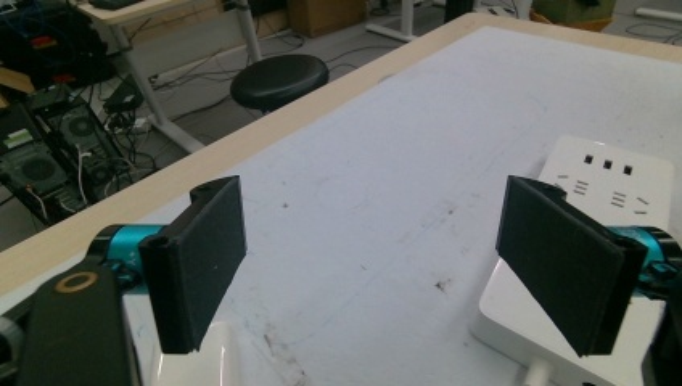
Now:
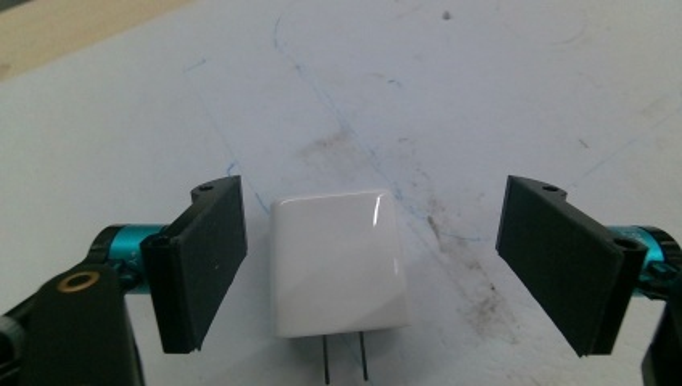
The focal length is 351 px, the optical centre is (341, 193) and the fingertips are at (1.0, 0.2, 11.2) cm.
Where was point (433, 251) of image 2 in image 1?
[266, 357]
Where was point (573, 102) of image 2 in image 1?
[358, 242]
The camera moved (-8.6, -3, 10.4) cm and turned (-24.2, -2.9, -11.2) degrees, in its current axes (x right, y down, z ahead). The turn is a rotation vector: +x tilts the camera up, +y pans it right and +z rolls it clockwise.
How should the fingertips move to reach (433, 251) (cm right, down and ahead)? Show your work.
In image 1: (266, 357)
Lens distortion: small
Without the rotation = (266, 357) rotated by (24.2, 2.9, 11.2) degrees = (276, 184)
Parallax in x = 276 − 433 = -157 px
Pixels from centre = 276 − 341 = -65 px
Depth = (focal length × move right − pixels from centre × move ahead) / parallax = (351 × (-8.6) − (-65) × 10.4) / (-157) = (-3018.6 − (-676)) / (-157) = -2342.6 / (-157) = 14.9 cm
Right of the camera = (x − centre x) × depth / focal length = (433 − 341) × 14.9 / 351 = 3.9 cm
Down from the camera = (y − centre y) × depth / focal length = (251 − 193) × 14.9 / 351 = 2.5 cm
Offset = (right, down, depth) − fingertips = (3.9, 2.5, 14.9) − (1.0, 0.2, 11.2) = (2.9, 2.3, 3.7) cm
Would the fingertips close on that exact spot? no
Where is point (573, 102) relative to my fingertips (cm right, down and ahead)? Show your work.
In image 1: (358, 242)
Lens distortion: small
Without the rotation = (358, 242) rotated by (24.2, 2.9, 11.2) degrees = (382, 96)
Parallax in x = 382 − 573 = -191 px
Pixels from centre = 382 − 341 = 41 px
Depth = (focal length × move right − pixels from centre × move ahead) / parallax = (351 × (-8.6) − 41 × 10.4) / (-191) = (-3018.6 − 426.4) / (-191) = -3445 / (-191) = 18.0 cm
Right of the camera ≈ 12.0 cm
Down from the camera ≈ -4.8 cm
Offset = (right, down, depth) − fingertips = (12.0, -4.8, 18.0) − (1.0, 0.2, 11.2) = (11.0, -5.0, 6.8) cm
Would the fingertips close on that exact spot? no
